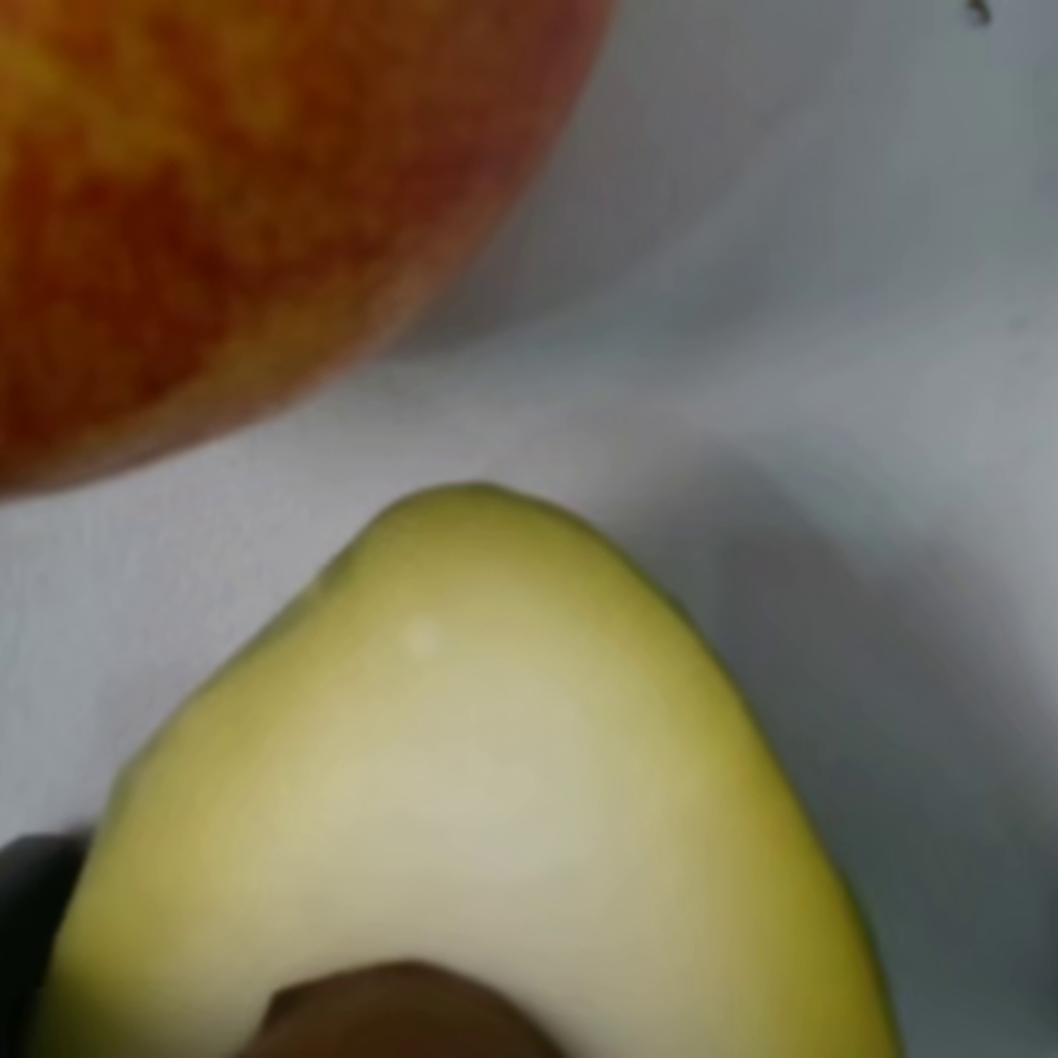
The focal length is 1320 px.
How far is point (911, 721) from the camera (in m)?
0.127
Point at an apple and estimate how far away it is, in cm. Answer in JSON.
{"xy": [142, 199], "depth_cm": 4.7}
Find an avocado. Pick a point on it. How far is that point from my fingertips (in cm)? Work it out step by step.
Where the fingertips would meet: at (609, 878), depth ≈ 12.0 cm
Avocado: at (499, 816), depth ≈ 9.2 cm
Forward = object depth − fingertip depth = 9.2 − 12.0 = -2.8 cm
Right of the fingertips ≈ -0.9 cm
Down from the fingertips ≈ -1.1 cm
Straight-line distance = √(forward² + right² + down²) = √((-2.8)² + (-0.9)² + (-1.1)²) = 3.1 cm
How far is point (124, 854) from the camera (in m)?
0.097
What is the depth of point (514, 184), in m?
0.068
